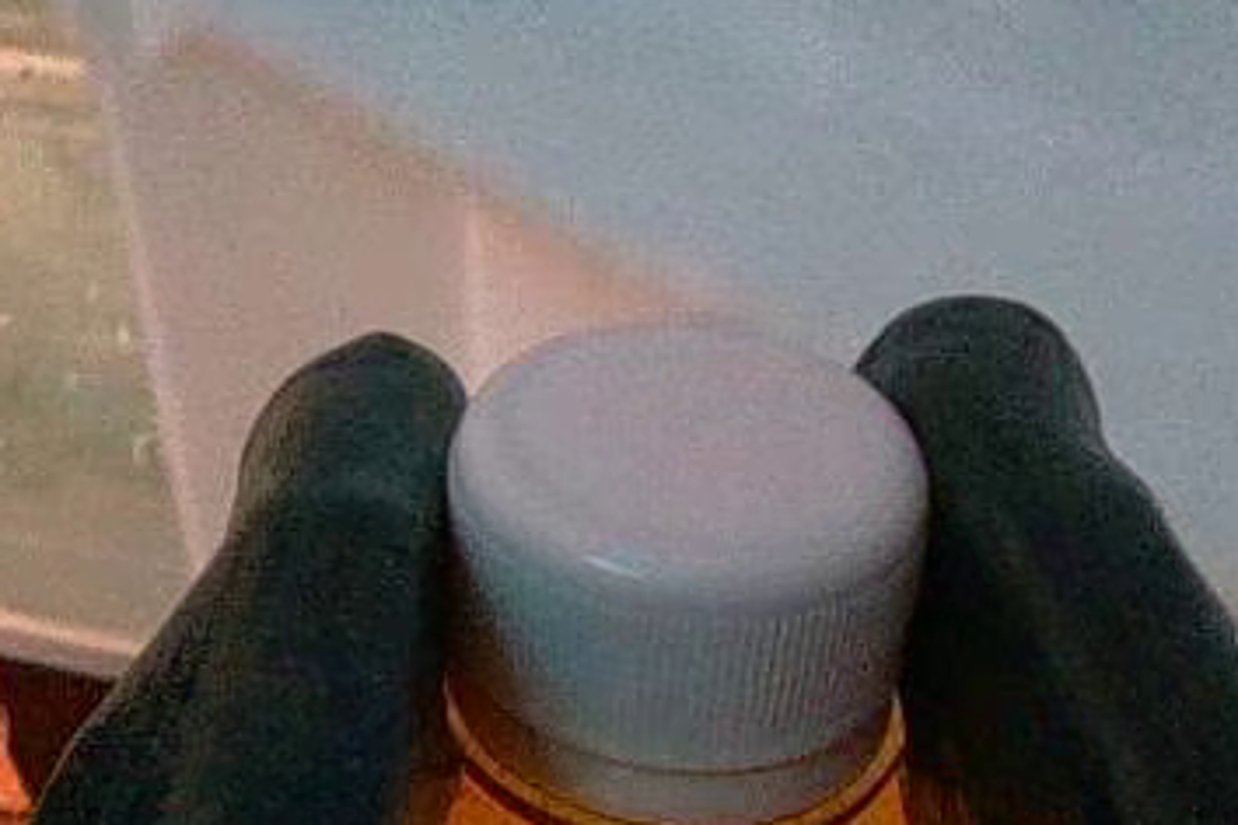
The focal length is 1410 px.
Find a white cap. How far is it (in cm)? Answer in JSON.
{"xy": [690, 501], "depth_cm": 7.7}
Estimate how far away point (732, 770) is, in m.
0.077
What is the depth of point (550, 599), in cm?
7.4
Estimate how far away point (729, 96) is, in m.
0.227
